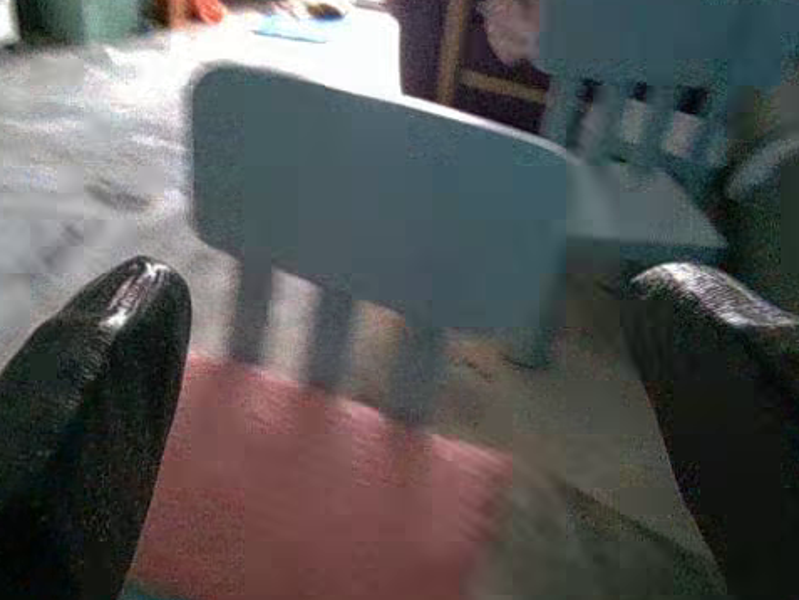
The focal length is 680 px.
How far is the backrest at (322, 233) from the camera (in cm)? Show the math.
Actual size ≈ 35.3 cm
Endpoints: (192, 208), (541, 276)
Size in pixels = √((541 - 192)² + (276 - 208)²) = 356 px
Distance from the camera = focal length × actual size / size in pixels = 680 × 35.3 / 356 = 67.4 cm
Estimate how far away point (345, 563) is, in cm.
54.3
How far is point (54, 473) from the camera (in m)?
0.06
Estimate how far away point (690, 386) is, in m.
0.09
